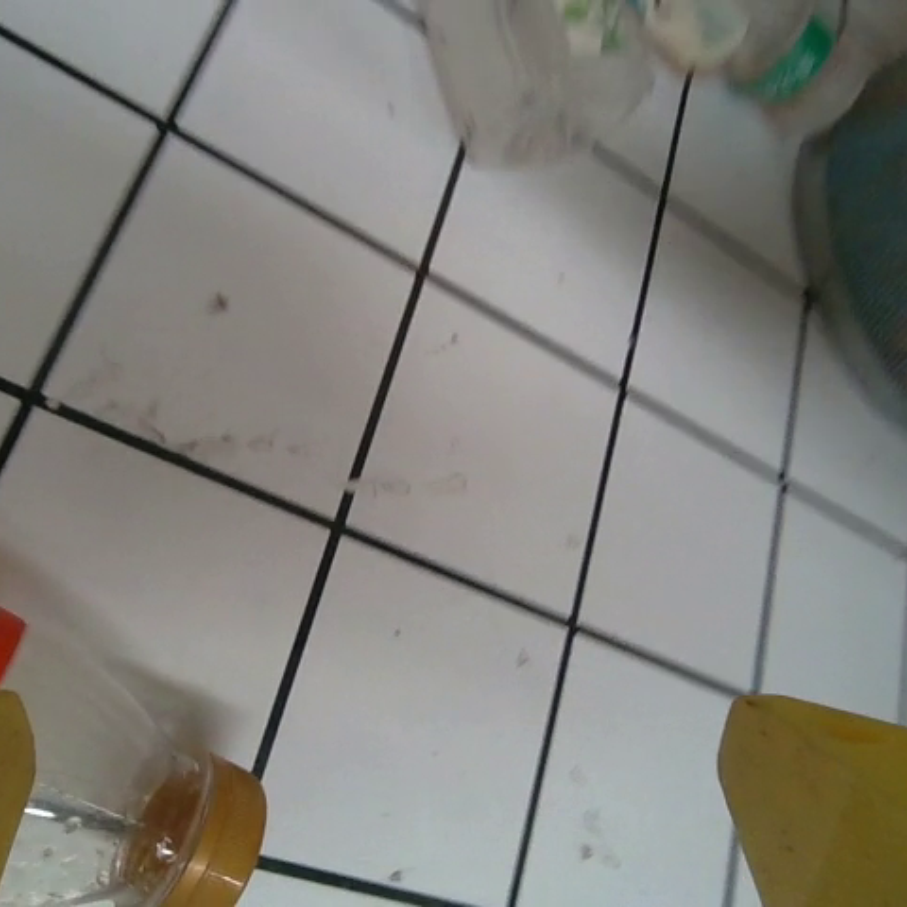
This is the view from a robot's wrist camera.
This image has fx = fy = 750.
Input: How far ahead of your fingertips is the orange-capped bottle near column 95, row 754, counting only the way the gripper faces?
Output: 7.5 cm from the fingertips.
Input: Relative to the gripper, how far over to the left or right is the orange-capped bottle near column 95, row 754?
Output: Approximately 7.5 cm to the left.
